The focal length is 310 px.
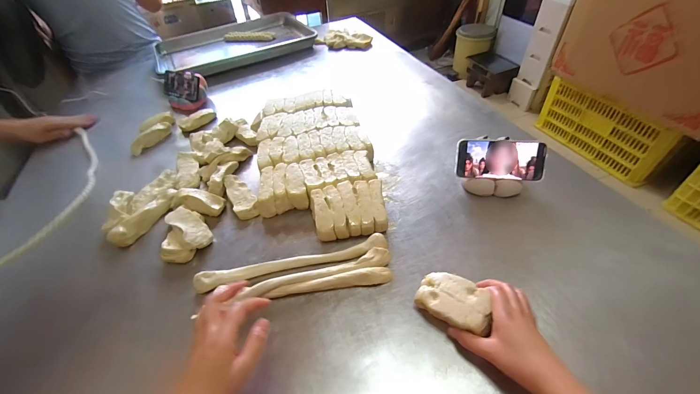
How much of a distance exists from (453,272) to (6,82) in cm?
152.4

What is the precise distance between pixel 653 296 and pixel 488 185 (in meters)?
0.28

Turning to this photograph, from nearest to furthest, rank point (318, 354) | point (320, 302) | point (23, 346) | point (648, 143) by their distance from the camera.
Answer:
1. point (318, 354)
2. point (320, 302)
3. point (23, 346)
4. point (648, 143)

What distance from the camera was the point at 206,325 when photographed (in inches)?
13.57

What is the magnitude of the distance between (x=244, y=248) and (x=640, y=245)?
67.0cm

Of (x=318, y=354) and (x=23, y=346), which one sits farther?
(x=23, y=346)

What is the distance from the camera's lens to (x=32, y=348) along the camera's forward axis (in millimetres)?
649

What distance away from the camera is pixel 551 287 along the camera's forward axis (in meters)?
0.46

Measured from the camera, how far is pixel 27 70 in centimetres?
102.9

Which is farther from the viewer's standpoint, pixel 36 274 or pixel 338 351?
pixel 36 274

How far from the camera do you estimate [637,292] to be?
0.45 metres

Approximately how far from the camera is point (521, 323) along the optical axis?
0.37 m

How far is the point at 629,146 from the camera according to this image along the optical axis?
4.801 feet

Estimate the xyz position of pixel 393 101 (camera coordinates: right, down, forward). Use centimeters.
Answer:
(12.1, -26.7, 85.6)

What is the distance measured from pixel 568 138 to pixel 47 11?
2438mm

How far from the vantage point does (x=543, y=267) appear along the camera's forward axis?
1.589ft

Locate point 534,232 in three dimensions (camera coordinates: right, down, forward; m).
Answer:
(0.320, 0.062, 0.532)

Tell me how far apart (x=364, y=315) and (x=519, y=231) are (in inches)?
12.10

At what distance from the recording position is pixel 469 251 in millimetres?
511

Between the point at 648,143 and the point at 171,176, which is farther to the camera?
the point at 648,143

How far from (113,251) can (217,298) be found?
1.046 ft

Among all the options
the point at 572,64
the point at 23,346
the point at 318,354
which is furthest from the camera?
the point at 572,64

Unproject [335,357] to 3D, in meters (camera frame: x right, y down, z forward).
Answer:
(-0.019, 0.218, 0.416)
